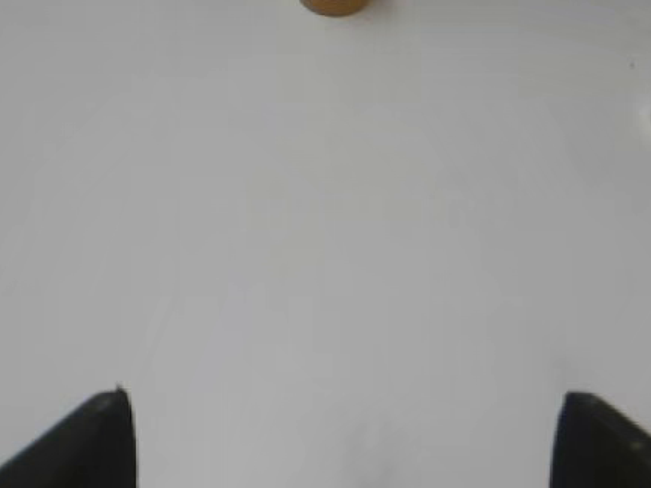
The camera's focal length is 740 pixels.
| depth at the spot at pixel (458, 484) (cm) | 32.5 |
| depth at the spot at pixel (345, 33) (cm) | 48.8 |
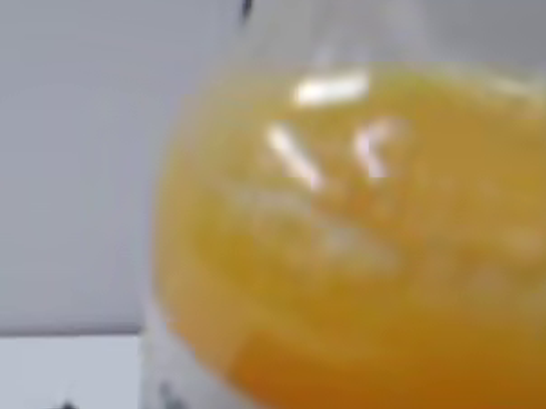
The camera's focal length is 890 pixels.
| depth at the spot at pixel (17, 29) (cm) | 24.3 |
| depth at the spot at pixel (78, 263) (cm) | 27.1 |
